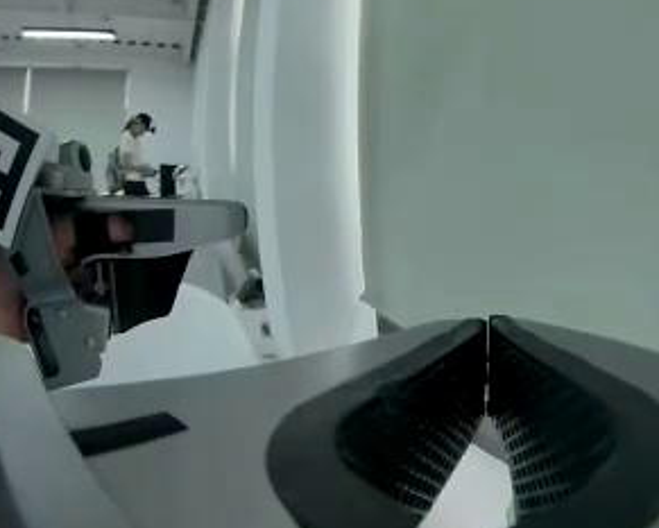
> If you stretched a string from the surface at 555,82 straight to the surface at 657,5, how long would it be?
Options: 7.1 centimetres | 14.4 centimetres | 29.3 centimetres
14.4 centimetres
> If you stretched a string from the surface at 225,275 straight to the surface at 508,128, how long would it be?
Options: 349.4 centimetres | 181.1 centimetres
181.1 centimetres
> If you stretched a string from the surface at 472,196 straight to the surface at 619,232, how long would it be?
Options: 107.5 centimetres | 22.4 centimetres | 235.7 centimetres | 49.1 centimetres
22.4 centimetres
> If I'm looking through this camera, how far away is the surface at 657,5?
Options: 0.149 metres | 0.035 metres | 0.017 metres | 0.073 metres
0.149 metres
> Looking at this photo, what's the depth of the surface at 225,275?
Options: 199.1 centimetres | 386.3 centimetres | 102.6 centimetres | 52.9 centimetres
199.1 centimetres
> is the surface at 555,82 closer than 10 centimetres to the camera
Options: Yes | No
No
